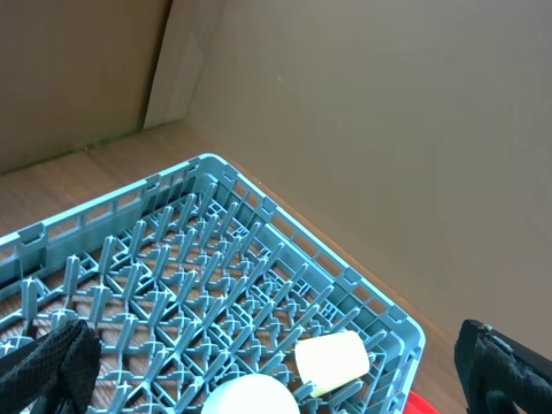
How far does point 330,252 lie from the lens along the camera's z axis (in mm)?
652

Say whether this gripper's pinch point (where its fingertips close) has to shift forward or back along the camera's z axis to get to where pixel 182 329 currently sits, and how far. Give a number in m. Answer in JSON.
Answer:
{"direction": "forward", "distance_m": 0.429}

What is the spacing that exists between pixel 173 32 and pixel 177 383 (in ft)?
1.98

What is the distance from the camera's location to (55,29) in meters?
0.52

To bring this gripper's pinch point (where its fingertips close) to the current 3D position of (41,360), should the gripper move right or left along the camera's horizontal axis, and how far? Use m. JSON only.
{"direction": "left", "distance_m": 0.047}

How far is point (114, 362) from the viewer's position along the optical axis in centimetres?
46.0

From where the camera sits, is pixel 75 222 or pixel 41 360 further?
pixel 75 222

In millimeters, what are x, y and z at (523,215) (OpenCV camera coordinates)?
(403, 14, 598)

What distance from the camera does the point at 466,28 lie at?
1.771 ft

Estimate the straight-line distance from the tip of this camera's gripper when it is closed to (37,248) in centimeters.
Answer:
47.7

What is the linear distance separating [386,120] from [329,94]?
11.6 centimetres

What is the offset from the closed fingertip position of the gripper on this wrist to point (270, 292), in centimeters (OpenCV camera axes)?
(-0.8, 11.3, 54.7)

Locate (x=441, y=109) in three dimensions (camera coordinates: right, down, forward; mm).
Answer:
(268, -157, 601)

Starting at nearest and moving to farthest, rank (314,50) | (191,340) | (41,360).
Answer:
(41,360) → (191,340) → (314,50)

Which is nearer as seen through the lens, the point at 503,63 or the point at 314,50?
the point at 503,63

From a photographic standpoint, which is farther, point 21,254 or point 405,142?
point 405,142

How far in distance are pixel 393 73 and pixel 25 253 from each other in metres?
0.60

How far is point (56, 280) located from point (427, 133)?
0.61 metres

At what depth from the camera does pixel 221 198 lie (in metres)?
0.72

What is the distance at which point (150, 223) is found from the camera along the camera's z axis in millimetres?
623

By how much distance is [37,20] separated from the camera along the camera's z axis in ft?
1.62

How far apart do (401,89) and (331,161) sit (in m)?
0.19

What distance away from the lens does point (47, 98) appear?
1.899 ft

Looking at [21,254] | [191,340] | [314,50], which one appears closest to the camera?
[21,254]

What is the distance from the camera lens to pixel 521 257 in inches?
24.57

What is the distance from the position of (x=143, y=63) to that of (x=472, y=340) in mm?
746

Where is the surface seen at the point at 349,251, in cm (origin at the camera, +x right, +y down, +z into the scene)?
(15.7, 9.5, 80.1)
